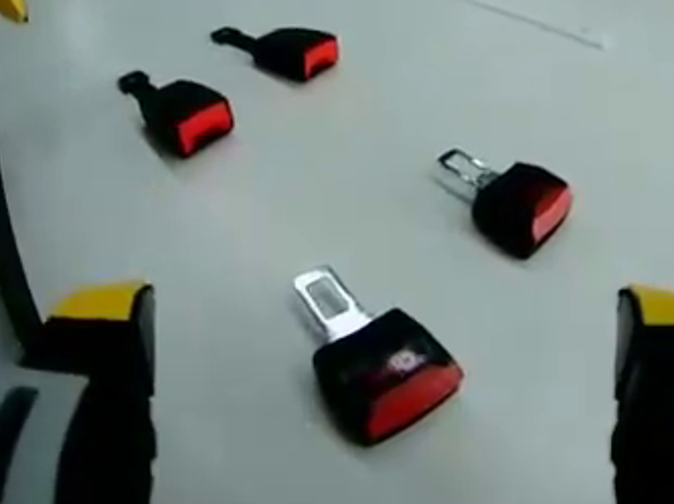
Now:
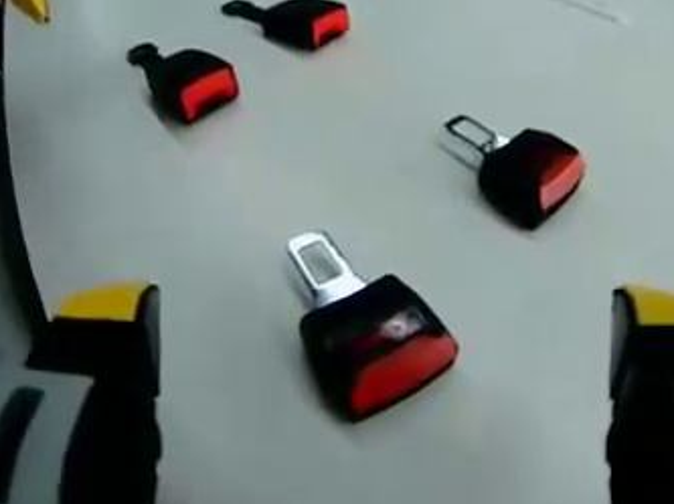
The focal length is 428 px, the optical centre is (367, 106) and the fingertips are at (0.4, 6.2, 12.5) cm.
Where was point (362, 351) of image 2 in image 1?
[376, 382]
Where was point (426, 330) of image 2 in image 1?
[433, 361]
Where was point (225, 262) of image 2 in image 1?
[230, 297]
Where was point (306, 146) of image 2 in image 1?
[302, 181]
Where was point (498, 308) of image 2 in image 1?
[496, 336]
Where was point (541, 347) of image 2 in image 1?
[537, 371]
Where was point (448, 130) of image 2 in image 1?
[441, 164]
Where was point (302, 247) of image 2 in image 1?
[309, 284]
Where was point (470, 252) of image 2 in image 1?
[466, 282]
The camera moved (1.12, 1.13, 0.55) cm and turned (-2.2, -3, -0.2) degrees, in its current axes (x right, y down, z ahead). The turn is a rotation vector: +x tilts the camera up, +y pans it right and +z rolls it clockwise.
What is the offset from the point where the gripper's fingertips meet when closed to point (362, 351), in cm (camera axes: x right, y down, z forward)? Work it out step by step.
In image 1: (376, 382)
Lens distortion: too large to triangulate
Estimated depth: about 12.9 cm
Right of the camera: about -0.2 cm
Down from the camera: about 8.4 cm
From the fingertips = (right, down, depth) - fingertips = (-0.2, 8.4, 12.9) - (0.4, 6.2, 12.5) = (-0.6, 2.2, 0.4) cm
Would closing now pinch that exact spot? no
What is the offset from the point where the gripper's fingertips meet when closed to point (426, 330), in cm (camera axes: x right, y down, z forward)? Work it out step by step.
In image 1: (433, 361)
Lens distortion: too large to triangulate
Estimated depth: about 13.5 cm
Right of the camera: about 2.1 cm
Down from the camera: about 7.9 cm
From the fingertips = (right, down, depth) - fingertips = (2.1, 7.9, 13.5) - (0.4, 6.2, 12.5) = (1.7, 1.7, 1.0) cm
Would closing now pinch that exact spot? maybe
